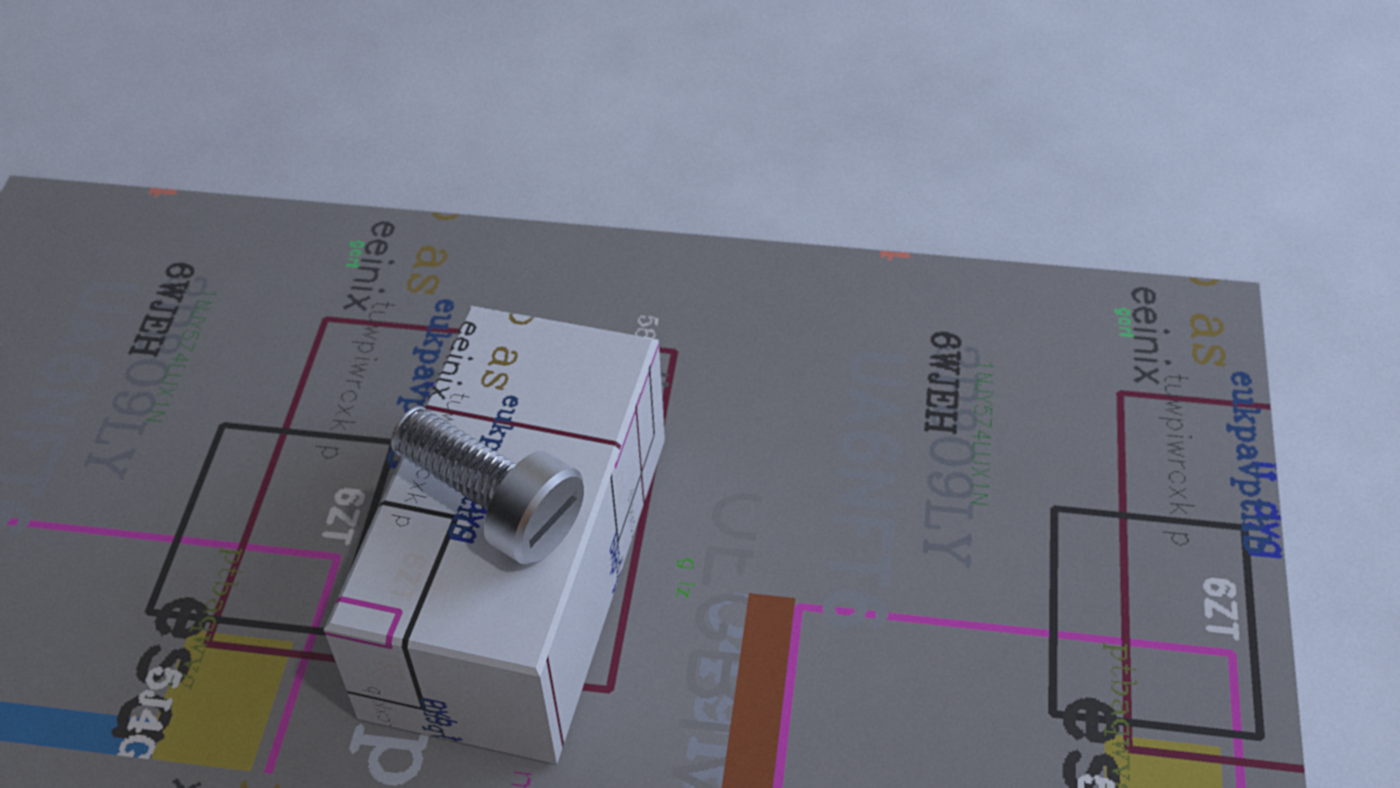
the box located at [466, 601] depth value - 23 cm
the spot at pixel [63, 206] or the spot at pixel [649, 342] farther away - The spot at pixel [63, 206]
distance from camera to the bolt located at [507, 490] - 23 cm
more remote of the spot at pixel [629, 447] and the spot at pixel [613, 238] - The spot at pixel [613, 238]
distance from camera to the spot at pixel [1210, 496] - 28 cm
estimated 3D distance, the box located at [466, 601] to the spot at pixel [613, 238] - 10 cm
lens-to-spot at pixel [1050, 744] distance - 25 cm
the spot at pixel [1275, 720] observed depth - 25 cm
